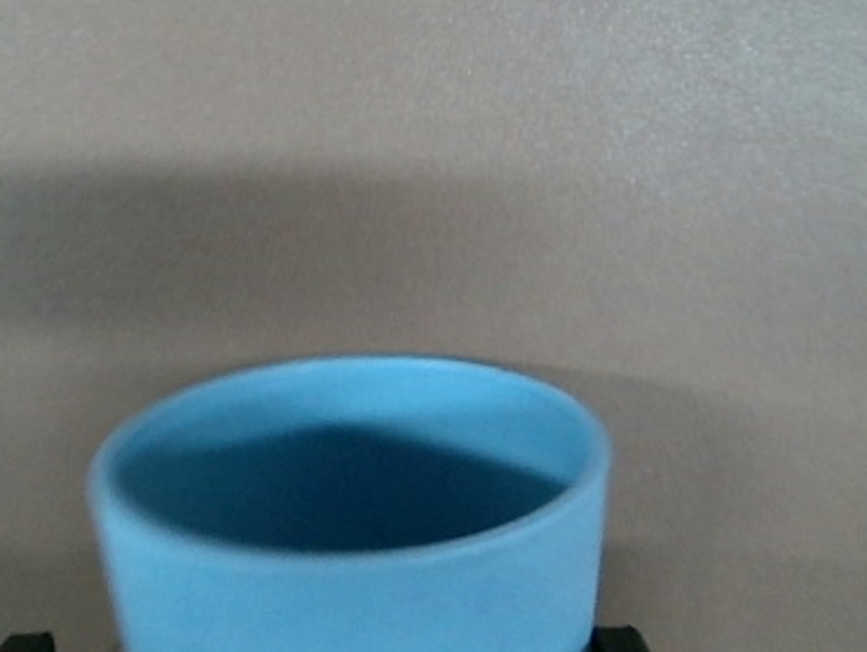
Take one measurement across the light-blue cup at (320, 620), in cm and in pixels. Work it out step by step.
True size ~ 6.9 cm
Endpoints: (118, 620), (591, 620)
Size in the image = 591 - 118 = 473 px
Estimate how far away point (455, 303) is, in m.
0.168
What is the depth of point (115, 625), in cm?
18.5
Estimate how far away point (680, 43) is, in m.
0.157
